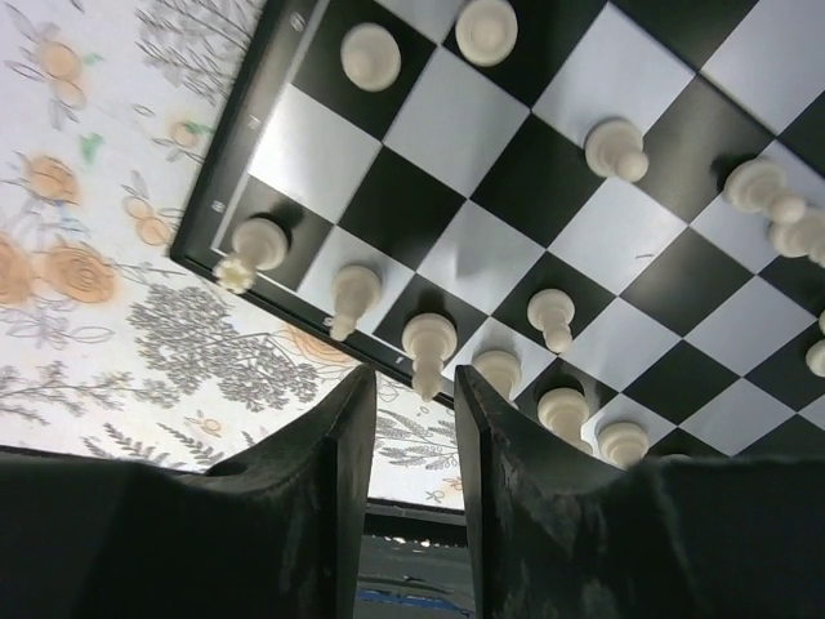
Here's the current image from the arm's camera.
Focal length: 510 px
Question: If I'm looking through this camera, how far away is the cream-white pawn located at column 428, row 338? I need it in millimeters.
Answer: The distance from the camera to the cream-white pawn located at column 428, row 338 is 177mm.

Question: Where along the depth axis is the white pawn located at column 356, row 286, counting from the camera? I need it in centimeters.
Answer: Relative to the camera, the white pawn located at column 356, row 286 sits at a depth of 17.3cm.

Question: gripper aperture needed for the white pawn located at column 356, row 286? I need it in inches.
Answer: The real-world width of the white pawn located at column 356, row 286 is close to 0.5in.

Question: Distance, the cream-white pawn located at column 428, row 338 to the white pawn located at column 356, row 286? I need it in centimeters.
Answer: The Euclidean distance from the cream-white pawn located at column 428, row 338 to the white pawn located at column 356, row 286 measures 3.1cm.

